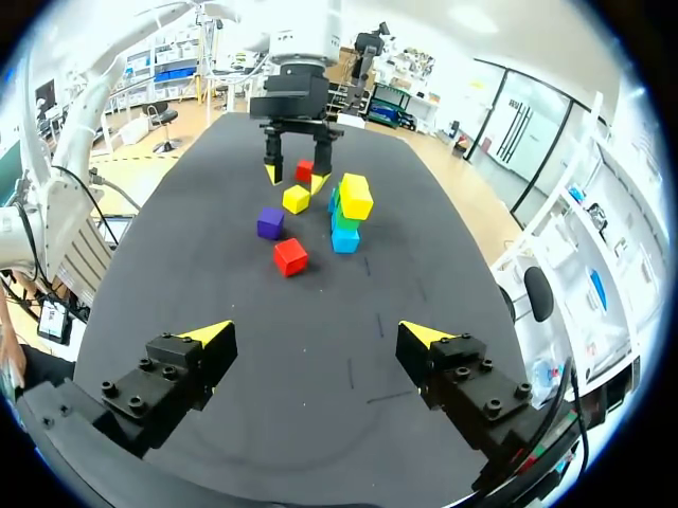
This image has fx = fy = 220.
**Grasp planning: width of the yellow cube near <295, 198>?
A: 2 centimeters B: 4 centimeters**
B

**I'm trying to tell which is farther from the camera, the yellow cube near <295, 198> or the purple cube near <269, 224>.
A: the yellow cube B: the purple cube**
A

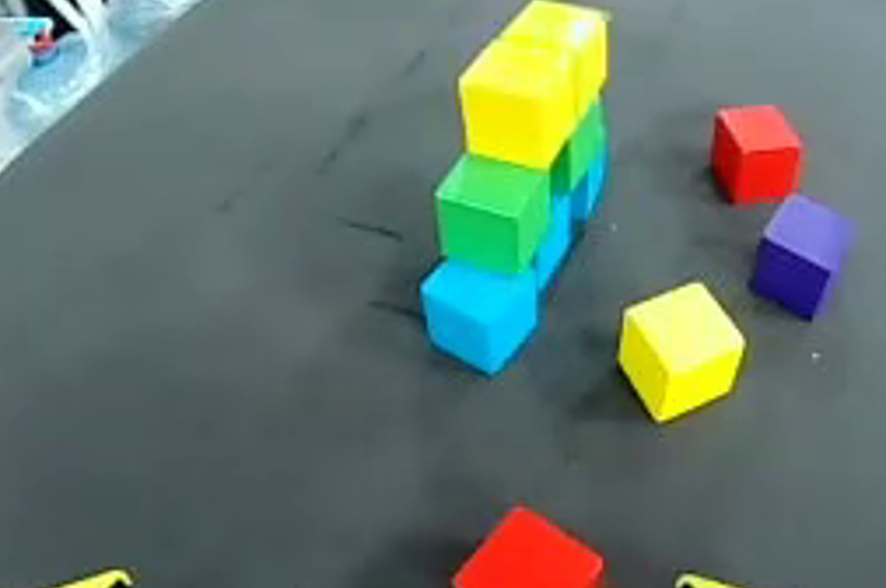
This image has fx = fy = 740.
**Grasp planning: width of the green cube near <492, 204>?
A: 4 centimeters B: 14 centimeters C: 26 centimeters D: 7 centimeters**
A

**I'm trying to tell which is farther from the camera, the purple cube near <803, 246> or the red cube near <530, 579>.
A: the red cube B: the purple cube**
B

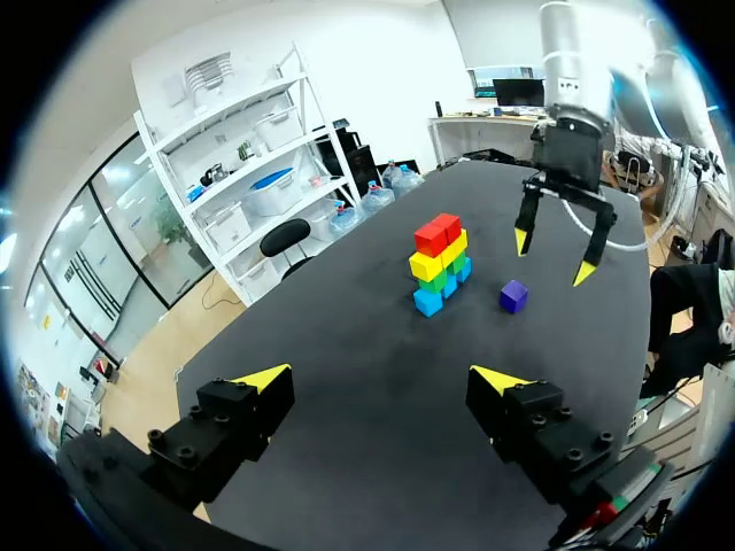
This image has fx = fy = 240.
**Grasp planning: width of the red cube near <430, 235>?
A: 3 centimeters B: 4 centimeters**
B

